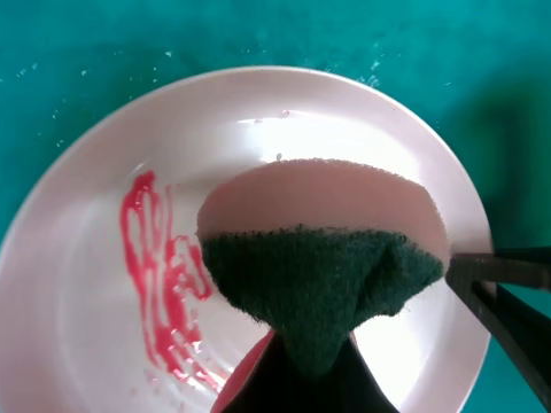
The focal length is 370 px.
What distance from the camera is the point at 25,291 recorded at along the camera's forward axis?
0.14 metres

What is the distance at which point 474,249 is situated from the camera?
150 mm

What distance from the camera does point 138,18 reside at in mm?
137

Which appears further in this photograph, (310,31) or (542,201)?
(542,201)

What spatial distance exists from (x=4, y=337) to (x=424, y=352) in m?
0.17

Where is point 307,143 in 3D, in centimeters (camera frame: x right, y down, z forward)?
(1.3, -2.5, 14.8)

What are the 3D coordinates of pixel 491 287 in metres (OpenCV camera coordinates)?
(0.090, 0.034, 0.147)

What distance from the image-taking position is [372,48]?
15.3 cm

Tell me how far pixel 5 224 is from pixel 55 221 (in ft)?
0.07

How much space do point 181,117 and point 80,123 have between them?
3.7cm

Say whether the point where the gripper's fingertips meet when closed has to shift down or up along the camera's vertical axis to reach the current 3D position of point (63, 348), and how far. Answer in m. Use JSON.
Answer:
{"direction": "down", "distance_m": 0.019}

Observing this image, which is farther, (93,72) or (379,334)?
(379,334)

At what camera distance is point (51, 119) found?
0.14 meters

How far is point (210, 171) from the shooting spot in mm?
143

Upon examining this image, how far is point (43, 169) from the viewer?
140mm

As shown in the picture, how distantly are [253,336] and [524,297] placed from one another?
14.3cm

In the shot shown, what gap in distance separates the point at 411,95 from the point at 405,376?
0.13 metres

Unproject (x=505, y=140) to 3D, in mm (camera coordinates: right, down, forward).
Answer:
(111, -32, 169)

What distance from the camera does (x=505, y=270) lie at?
0.13 metres

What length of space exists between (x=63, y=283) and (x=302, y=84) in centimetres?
11.2

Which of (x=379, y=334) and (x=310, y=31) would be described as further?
(x=379, y=334)

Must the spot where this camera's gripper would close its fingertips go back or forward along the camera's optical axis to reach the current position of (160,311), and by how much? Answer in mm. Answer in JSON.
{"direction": "forward", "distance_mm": 52}

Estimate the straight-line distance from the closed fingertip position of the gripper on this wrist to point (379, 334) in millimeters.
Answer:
88

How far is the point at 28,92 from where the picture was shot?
0.445ft

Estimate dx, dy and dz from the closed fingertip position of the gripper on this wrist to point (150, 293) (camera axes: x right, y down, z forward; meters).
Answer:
(-0.055, -0.001, 0.051)
